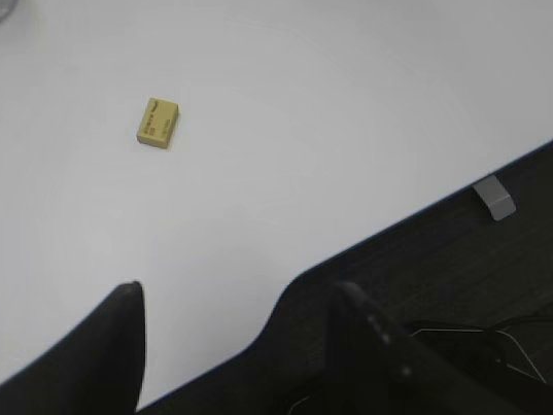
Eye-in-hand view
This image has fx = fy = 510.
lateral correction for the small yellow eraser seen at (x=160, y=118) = left
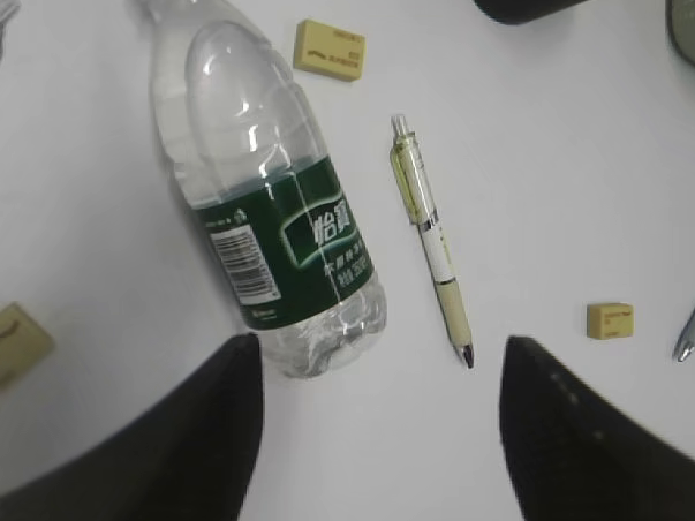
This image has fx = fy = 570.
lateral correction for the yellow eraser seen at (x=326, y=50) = left
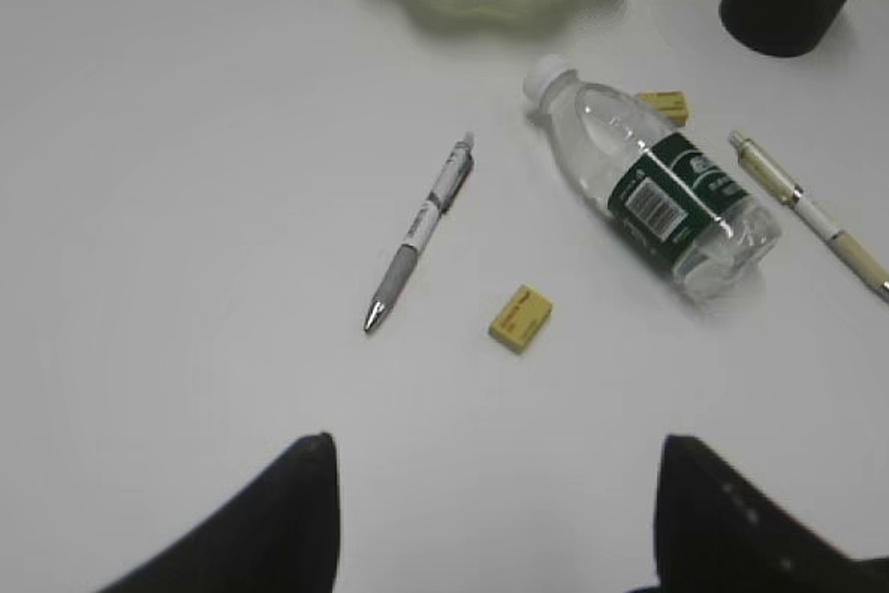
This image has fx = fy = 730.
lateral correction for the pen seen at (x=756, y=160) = right
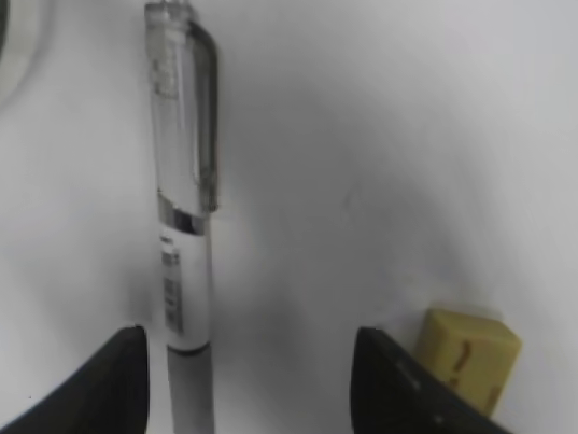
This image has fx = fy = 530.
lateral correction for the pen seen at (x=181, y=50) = left
